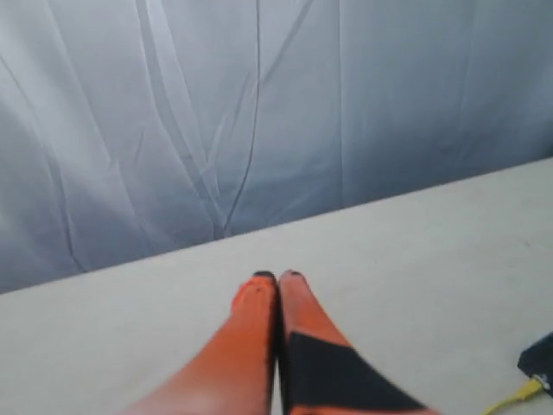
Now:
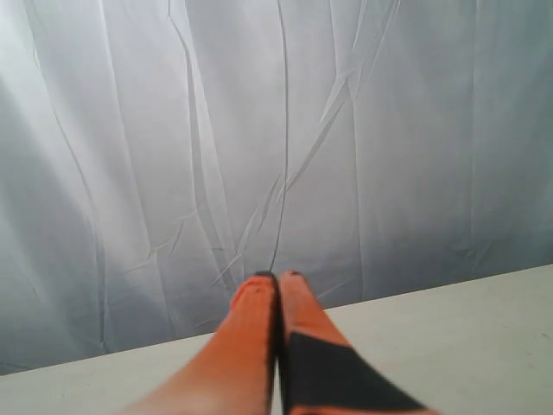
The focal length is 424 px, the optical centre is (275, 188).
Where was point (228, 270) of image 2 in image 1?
[200, 179]
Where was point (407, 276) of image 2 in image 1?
[389, 175]
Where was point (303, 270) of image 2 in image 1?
[280, 175]
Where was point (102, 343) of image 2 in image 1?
[72, 259]
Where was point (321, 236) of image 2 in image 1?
[300, 139]
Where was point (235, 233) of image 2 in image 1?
[205, 140]
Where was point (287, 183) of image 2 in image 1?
[261, 81]
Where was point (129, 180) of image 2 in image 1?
[73, 82]
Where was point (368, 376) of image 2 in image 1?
on the gripper
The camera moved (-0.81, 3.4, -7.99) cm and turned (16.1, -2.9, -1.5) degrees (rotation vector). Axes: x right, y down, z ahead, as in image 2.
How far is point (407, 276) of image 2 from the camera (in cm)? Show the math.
In image 1: (389, 175)
Lens distortion: small
Without the rotation = (389, 175) rotated by (-16.1, 2.9, 1.5) degrees = (415, 301)
Shift in y = 301 - 276 = 25 px
Pixels from centre = 301 - 188 = 113 px
Depth = (focal length × move down - pixels from centre × move ahead) / shift = (424 × 3.4 - 113 × (-7.99)) / 25 = (1441.6 - (-902.87)) / 25 = 2344.47 / 25 = 93.8 cm
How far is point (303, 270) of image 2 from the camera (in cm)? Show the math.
In image 1: (280, 175)
Lens distortion: small
Without the rotation = (280, 175) rotated by (-16.1, 2.9, 1.5) degrees = (301, 297)
Shift in y = 297 - 270 = 27 px
Pixels from centre = 297 - 188 = 109 px
Depth = (focal length × move down - pixels from centre × move ahead) / shift = (424 × 3.4 - 109 × (-7.99)) / 27 = (1441.6 - (-870.91)) / 27 = 2312.51 / 27 = 85.6 cm
